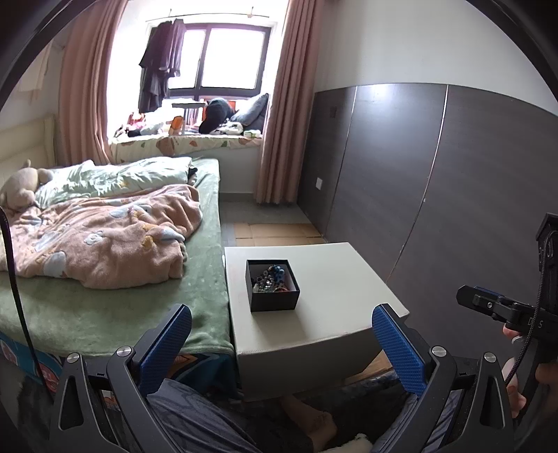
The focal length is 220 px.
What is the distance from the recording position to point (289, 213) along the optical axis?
202.7 cm

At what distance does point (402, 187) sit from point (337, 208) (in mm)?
623

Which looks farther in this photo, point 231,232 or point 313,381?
point 231,232

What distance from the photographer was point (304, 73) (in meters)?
1.463

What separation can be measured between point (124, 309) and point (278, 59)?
1.961m

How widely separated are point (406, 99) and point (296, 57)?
1158 millimetres

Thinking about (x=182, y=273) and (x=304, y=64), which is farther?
(x=304, y=64)

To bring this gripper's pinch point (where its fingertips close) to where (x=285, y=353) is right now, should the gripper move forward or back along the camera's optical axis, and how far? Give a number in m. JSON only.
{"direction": "forward", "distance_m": 0.253}

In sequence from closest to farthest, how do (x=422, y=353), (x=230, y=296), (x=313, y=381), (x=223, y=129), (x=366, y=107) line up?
(x=422, y=353)
(x=230, y=296)
(x=313, y=381)
(x=366, y=107)
(x=223, y=129)

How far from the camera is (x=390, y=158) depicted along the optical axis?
940 mm

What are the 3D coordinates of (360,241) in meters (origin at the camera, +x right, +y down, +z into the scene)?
(0.479, -0.006, 1.232)

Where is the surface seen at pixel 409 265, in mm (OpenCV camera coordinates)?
(593, 106, 858)

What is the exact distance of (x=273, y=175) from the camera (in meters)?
1.900

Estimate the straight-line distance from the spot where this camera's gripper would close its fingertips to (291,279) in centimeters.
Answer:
37.3

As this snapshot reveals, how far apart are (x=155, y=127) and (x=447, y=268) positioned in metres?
2.778

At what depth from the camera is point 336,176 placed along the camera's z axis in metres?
1.477

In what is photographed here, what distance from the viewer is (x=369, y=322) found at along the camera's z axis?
1.474 feet

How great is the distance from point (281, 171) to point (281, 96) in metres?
0.704

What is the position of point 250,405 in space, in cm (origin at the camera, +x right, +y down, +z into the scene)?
(-10.7, 57.7, 59.1)

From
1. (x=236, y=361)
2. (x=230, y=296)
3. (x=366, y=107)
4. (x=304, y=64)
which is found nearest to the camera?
(x=236, y=361)

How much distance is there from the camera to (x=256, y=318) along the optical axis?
0.434 m

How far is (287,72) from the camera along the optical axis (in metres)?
1.391

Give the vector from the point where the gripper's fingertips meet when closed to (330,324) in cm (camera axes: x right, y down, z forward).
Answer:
(11.0, 14.7, 30.8)

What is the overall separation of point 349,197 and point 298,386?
114.8 centimetres

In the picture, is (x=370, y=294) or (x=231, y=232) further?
(x=231, y=232)

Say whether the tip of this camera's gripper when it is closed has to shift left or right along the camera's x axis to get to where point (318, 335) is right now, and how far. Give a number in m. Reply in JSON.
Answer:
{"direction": "right", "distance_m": 0.079}

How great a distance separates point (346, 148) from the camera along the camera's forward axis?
4.291 feet
